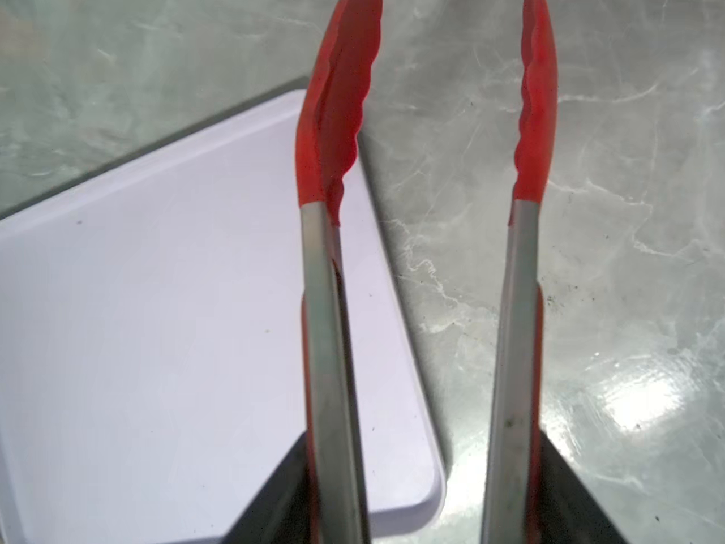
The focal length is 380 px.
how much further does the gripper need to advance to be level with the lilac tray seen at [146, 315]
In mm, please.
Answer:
around 166 millimeters
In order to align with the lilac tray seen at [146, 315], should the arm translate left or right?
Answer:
left
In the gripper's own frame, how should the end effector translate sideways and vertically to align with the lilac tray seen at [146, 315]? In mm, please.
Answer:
left 201 millimeters, then down 91 millimeters
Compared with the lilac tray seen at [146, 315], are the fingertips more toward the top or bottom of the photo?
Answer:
bottom
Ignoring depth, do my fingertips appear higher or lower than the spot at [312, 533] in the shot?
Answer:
higher
